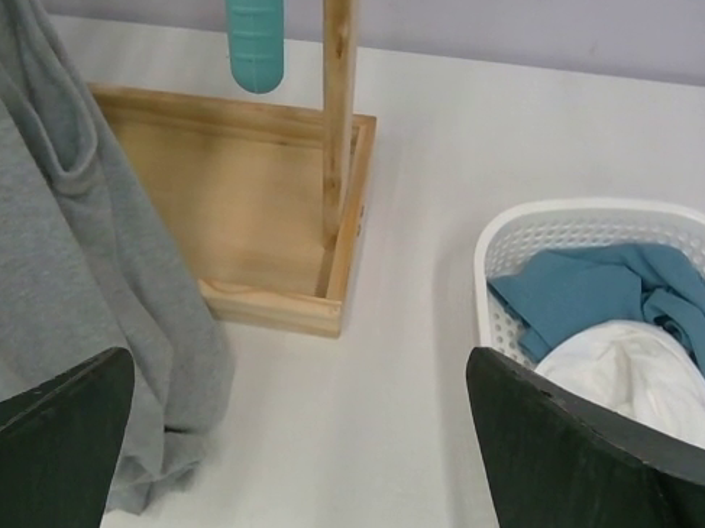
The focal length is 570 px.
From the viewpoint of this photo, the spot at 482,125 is 679 mm away.
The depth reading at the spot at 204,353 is 492 mm.
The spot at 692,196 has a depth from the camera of 639 mm.
